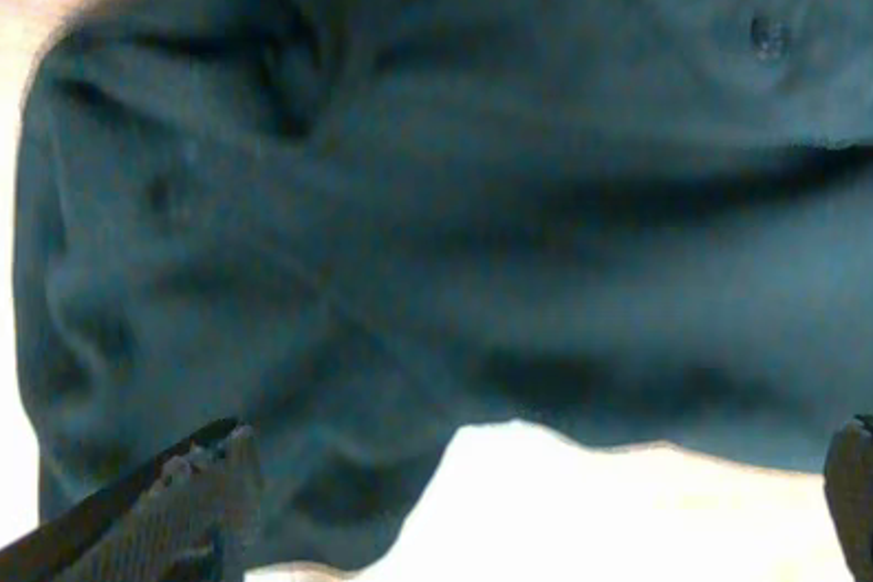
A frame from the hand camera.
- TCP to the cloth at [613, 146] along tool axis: 12.8 centimeters
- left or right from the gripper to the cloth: right
